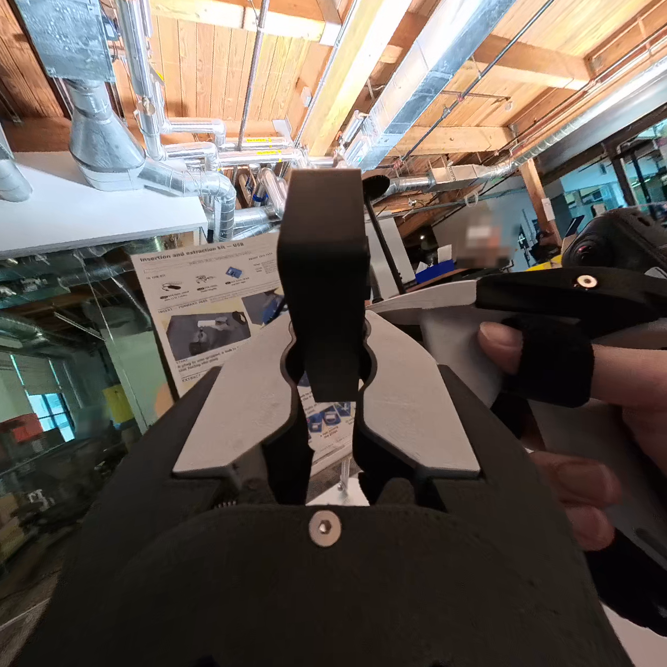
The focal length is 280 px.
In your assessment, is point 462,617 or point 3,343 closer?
point 462,617

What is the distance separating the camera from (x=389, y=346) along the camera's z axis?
10.1 cm

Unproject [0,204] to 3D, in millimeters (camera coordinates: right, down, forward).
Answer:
(-2451, -948, 2062)

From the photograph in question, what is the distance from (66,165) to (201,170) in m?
1.009

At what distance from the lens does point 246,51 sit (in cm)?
235.6

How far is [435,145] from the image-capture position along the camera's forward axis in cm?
434.1

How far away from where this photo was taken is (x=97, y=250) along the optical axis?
2.962 meters

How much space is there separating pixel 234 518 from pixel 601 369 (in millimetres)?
120

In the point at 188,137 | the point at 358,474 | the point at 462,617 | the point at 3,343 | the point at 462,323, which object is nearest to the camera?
the point at 462,617

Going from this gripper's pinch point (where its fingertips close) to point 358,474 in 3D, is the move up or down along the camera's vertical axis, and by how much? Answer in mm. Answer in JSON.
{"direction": "down", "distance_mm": 320}

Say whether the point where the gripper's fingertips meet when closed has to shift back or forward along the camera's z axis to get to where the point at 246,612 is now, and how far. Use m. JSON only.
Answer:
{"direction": "back", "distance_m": 0.103}

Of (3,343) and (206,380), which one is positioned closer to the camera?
(206,380)

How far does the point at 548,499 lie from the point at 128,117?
3668 mm

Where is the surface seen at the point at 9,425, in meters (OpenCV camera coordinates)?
(-4.277, 1.208, 3.694)

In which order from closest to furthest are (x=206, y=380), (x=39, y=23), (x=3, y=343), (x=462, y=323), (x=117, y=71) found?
(x=206, y=380)
(x=462, y=323)
(x=39, y=23)
(x=117, y=71)
(x=3, y=343)

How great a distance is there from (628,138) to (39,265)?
8.463 metres

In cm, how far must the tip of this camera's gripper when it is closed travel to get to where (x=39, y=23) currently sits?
227.0

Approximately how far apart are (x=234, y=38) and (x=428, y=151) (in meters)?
3.105

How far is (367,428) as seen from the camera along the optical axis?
0.072 m

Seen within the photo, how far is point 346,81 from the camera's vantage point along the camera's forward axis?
2.322 meters

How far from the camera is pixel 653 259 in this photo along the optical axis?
0.469ft

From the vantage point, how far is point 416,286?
8.414ft

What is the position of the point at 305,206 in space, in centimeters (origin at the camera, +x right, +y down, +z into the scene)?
(-0.8, -3.7, 8.1)

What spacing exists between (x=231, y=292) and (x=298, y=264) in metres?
0.471

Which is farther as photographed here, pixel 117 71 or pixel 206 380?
pixel 117 71

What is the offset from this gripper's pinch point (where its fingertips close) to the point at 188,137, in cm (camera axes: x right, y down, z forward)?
(-143.1, -192.7, 262.4)

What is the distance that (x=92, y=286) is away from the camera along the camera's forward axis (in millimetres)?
4743
